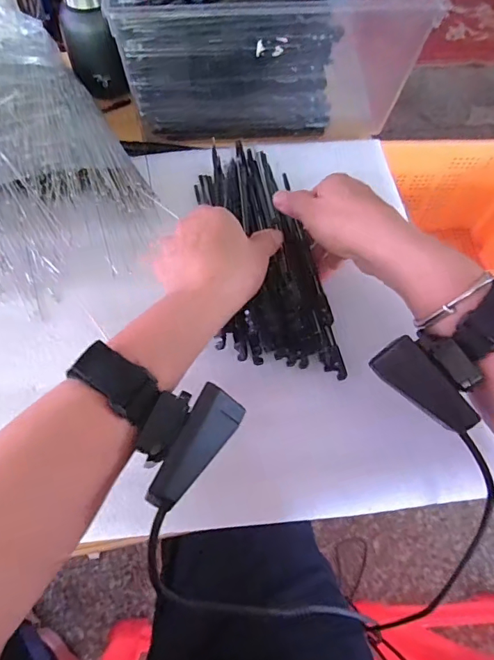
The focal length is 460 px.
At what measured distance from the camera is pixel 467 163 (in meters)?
1.276

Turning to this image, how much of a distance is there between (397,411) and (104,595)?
83.3 cm

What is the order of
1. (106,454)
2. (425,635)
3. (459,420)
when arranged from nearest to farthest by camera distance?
(106,454) < (459,420) < (425,635)

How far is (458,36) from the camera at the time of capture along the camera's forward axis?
2002 mm

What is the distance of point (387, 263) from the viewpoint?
315mm

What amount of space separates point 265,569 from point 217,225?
32.3 centimetres

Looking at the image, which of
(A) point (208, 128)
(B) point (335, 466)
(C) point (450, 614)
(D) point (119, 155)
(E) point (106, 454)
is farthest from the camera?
(C) point (450, 614)

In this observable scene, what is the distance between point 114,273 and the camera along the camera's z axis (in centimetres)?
40.1

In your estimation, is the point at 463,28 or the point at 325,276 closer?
the point at 325,276

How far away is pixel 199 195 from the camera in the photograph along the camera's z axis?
45.8 centimetres

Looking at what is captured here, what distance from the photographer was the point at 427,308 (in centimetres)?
31.4

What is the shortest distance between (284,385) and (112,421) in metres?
0.161

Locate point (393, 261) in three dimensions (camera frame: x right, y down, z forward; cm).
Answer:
(9.8, -4.6, 31.3)

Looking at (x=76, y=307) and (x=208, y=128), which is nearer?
(x=76, y=307)

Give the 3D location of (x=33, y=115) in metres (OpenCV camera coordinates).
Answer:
(-0.208, -0.207, 0.436)

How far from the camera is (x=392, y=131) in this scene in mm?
1793

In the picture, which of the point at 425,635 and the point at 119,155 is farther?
the point at 425,635

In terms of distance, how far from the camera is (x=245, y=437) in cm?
33.4

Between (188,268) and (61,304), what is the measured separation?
15.4 centimetres

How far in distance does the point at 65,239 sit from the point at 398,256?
0.917 feet

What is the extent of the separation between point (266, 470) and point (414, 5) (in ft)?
1.407

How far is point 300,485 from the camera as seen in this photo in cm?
32.5

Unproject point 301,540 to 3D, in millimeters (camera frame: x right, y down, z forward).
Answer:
(54, 211, 456)
